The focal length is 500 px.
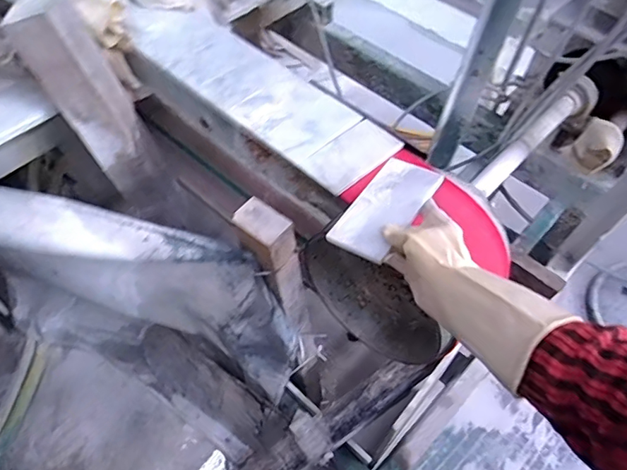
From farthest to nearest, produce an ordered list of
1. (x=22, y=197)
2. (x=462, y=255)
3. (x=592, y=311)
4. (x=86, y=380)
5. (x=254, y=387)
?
1. (x=592, y=311)
2. (x=86, y=380)
3. (x=254, y=387)
4. (x=22, y=197)
5. (x=462, y=255)

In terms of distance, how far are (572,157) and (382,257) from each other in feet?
2.210

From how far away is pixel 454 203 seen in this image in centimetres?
69.8

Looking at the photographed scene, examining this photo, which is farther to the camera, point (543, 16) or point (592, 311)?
point (592, 311)

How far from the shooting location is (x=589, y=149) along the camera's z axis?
100.5 cm

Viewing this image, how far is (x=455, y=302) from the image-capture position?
18.03 inches

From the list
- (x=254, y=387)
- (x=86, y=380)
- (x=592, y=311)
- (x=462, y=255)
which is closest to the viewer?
(x=462, y=255)

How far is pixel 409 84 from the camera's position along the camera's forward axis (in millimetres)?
1293

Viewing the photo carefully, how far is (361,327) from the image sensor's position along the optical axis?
0.872m

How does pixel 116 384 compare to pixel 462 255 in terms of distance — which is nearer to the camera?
pixel 462 255

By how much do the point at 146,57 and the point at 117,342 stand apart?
746 millimetres

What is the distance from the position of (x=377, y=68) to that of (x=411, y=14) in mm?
1547

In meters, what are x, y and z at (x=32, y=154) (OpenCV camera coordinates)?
(-0.538, -0.150, 0.934)

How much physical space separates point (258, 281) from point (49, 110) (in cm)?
47.0

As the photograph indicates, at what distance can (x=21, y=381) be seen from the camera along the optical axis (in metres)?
1.162

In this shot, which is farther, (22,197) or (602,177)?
(602,177)

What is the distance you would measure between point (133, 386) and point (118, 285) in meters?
0.432

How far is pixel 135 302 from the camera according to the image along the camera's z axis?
3.202ft

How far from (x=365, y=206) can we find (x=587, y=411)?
31.7cm

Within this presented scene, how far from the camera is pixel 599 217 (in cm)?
117.4

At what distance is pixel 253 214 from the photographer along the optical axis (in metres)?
0.684

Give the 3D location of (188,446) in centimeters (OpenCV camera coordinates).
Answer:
(-30.3, 51.4, 114.2)

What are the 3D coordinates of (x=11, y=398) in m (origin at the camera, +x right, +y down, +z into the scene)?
(-0.738, 0.400, 1.135)
